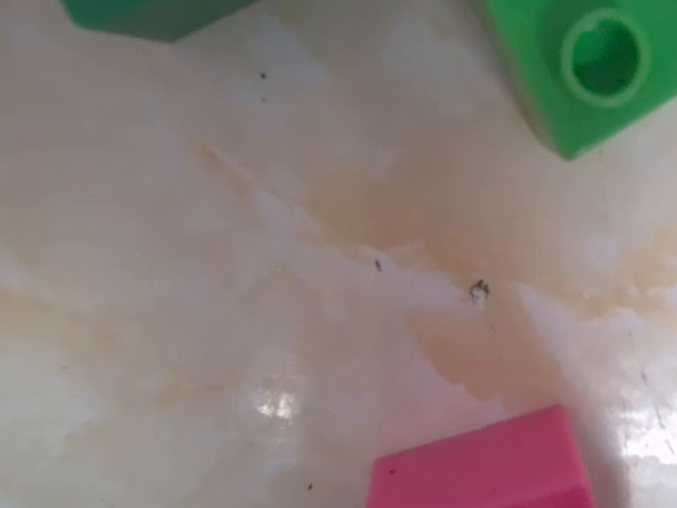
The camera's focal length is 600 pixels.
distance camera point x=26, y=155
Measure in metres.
0.091 m
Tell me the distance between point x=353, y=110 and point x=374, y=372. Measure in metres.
0.035 m
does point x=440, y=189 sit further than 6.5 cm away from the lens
yep
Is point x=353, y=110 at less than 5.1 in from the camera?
yep
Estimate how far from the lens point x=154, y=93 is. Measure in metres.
0.086 m
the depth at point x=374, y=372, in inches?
3.5 in
